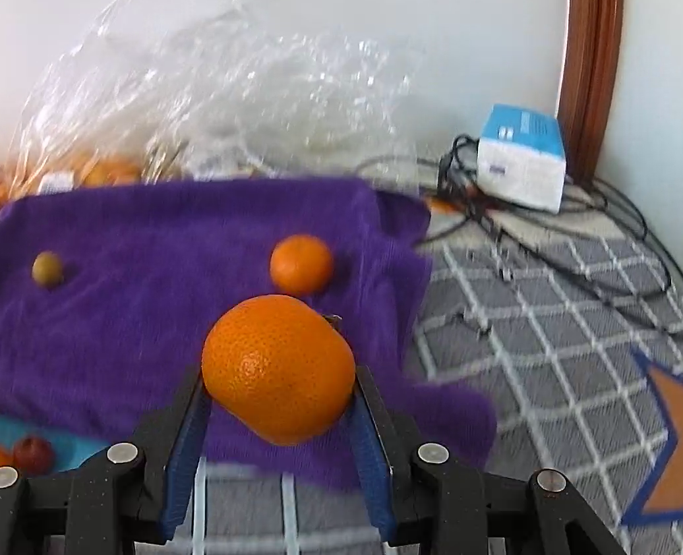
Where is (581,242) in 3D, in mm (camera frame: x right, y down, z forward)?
(218, -30, 321)

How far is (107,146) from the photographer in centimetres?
35.5

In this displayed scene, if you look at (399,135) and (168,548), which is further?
(399,135)

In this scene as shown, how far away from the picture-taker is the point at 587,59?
1.307 feet

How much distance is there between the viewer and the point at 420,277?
0.750ft

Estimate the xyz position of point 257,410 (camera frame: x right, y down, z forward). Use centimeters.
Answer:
(-2.0, 3.2, 9.3)

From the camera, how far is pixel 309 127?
0.379m

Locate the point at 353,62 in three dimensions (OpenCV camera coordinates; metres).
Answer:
(0.016, -0.183, 0.313)

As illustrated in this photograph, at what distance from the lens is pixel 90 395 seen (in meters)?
0.161

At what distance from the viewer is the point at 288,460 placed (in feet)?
0.559

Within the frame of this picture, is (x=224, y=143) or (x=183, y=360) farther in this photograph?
(x=224, y=143)

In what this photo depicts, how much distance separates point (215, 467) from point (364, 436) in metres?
0.125

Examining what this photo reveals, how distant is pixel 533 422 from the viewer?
18.6cm

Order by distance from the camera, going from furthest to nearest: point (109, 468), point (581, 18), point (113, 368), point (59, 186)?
point (581, 18) → point (59, 186) → point (113, 368) → point (109, 468)

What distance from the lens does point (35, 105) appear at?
0.318 m

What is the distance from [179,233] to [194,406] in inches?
9.77

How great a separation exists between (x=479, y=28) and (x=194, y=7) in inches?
12.77

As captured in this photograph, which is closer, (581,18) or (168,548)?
(168,548)

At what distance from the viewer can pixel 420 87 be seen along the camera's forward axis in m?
0.437

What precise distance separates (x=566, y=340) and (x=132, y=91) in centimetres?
44.3

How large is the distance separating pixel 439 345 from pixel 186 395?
0.566 feet

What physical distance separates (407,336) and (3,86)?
1.725ft

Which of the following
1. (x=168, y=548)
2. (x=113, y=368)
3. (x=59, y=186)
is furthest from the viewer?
(x=59, y=186)
